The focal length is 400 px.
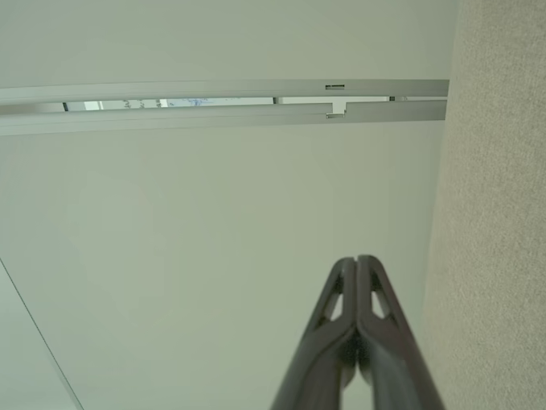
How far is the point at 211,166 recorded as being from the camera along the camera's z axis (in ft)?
2.664

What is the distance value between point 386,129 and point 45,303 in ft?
2.795

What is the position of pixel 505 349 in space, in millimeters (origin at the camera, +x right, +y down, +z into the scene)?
(169, 106, 259)

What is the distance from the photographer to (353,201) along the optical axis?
32.38 inches

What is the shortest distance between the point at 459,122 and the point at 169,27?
54.5 cm

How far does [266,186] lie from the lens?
0.823 metres

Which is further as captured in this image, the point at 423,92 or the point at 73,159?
the point at 73,159

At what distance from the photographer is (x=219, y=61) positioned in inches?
29.11

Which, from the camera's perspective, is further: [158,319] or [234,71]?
[158,319]

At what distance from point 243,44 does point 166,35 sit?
129mm

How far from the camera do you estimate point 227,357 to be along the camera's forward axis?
1.022 meters

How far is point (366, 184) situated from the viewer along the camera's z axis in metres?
0.802

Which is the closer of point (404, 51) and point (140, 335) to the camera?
point (404, 51)

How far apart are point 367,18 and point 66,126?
0.571 m

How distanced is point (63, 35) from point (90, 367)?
0.772 m

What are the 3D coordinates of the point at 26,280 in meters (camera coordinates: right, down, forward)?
(-0.538, 0.169, 0.956)

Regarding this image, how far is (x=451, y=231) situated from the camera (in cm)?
38.9

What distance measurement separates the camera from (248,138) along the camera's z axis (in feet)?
2.575

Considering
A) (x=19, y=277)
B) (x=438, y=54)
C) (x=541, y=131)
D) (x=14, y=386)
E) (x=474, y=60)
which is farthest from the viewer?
(x=14, y=386)

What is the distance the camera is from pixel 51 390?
43.13 inches

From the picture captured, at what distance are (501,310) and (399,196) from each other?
21.93 inches

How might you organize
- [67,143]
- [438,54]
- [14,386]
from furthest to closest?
[14,386], [67,143], [438,54]

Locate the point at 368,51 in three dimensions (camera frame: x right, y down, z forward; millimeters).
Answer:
(170, -272, 706)
